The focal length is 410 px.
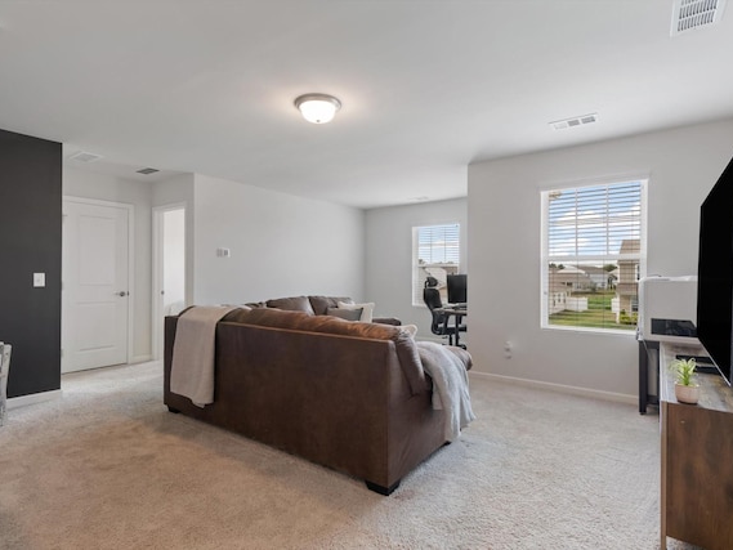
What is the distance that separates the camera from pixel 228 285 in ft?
16.9

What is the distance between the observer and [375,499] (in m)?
2.06

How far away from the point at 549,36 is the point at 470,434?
8.20 ft

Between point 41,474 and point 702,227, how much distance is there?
413cm

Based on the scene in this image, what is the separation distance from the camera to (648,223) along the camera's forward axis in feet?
11.4

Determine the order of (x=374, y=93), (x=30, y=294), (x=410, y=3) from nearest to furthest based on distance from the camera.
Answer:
(x=410, y=3)
(x=374, y=93)
(x=30, y=294)

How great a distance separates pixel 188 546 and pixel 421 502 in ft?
3.51

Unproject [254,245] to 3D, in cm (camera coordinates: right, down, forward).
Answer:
(-150, -40, 547)

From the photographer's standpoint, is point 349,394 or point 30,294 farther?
point 30,294

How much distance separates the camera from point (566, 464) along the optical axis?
243cm

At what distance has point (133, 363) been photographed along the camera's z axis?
532cm

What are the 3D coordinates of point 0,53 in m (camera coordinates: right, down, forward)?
(-2.03, -1.23, 2.27)

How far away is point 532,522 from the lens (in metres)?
1.88

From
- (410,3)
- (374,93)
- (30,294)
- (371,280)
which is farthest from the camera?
(371,280)

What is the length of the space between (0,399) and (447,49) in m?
3.98

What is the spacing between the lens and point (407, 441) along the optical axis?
2200mm

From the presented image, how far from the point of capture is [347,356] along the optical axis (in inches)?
87.7

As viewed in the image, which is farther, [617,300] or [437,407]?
[617,300]

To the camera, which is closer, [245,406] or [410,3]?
[410,3]

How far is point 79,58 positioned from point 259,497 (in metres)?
2.63

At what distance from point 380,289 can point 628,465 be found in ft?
16.8

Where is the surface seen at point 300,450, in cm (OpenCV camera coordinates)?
(-39, 106, 245)

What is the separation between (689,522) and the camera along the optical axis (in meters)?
1.59
